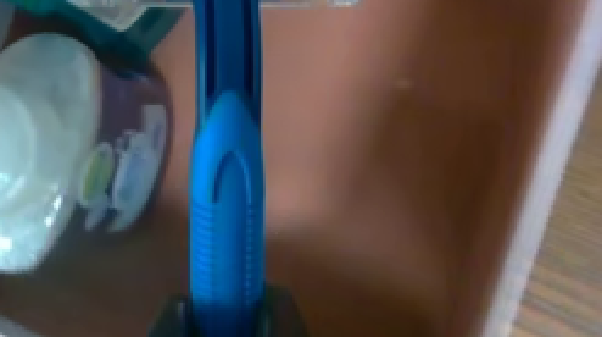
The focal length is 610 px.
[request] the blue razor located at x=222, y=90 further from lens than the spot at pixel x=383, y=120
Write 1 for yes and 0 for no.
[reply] 0
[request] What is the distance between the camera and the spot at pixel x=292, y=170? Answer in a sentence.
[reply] The camera is 28.4cm from the spot at pixel x=292, y=170.
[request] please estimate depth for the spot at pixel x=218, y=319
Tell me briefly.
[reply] Somewhere near 8.3cm.
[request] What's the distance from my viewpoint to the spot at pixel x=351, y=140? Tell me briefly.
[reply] Around 28.1cm.
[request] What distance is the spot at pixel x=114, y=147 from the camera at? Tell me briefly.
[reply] Approximately 21.3cm.
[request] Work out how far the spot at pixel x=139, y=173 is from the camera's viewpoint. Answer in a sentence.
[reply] It's roughly 24.8cm from the lens.
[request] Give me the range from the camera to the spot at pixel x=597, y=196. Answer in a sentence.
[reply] The spot at pixel x=597, y=196 sits about 27.2cm away.
